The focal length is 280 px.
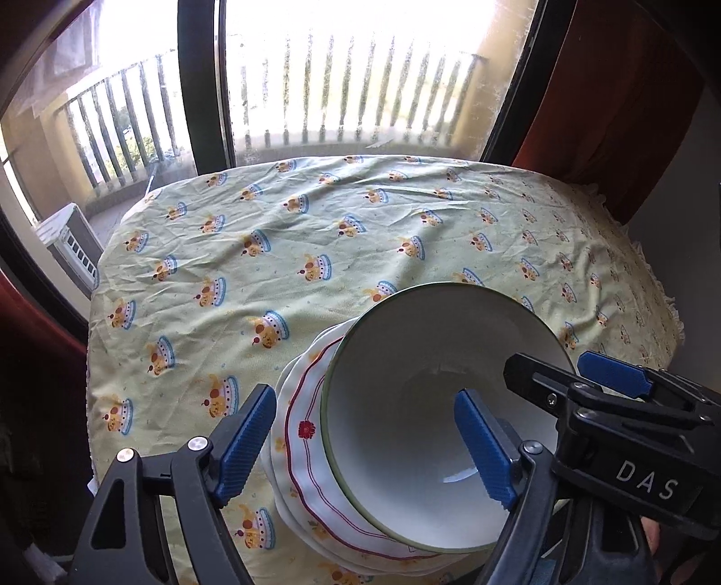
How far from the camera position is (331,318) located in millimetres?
259

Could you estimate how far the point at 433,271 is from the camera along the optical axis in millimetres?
312

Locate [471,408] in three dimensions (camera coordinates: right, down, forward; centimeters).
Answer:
(4.1, 3.6, 9.7)

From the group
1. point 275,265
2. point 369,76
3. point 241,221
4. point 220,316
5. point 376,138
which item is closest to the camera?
point 220,316

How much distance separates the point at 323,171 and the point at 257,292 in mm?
244

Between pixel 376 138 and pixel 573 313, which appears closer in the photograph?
pixel 573 313

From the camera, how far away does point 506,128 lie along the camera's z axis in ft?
1.926

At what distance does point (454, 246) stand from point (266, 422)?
0.318 metres

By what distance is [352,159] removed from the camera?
1.385ft

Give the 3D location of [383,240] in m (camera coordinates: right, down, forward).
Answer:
(0.024, -0.090, 0.326)

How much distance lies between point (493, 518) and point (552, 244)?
47.0 centimetres

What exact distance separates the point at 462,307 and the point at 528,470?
0.091m

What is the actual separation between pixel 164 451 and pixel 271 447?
113mm

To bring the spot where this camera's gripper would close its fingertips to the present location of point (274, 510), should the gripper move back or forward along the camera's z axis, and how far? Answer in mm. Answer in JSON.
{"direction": "forward", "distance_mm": 34}

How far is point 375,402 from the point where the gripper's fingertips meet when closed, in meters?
0.011

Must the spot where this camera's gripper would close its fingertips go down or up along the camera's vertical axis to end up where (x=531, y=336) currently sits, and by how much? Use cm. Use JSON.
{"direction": "up", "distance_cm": 2.3}

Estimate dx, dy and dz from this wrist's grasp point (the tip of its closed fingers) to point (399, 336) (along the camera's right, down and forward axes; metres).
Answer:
(0.018, -0.024, 0.003)

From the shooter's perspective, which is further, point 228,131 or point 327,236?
point 228,131

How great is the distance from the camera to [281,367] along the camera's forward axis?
23.0 cm

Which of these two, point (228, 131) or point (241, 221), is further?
point (228, 131)

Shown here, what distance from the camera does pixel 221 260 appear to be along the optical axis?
28.0 cm

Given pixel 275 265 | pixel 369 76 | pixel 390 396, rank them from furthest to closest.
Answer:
pixel 369 76 → pixel 275 265 → pixel 390 396

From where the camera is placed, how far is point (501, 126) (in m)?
0.589

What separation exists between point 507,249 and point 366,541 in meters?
0.392

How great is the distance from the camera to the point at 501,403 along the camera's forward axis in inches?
5.30

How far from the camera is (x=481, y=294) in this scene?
5.37 inches

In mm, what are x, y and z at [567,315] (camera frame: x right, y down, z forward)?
(288, 1, 314)
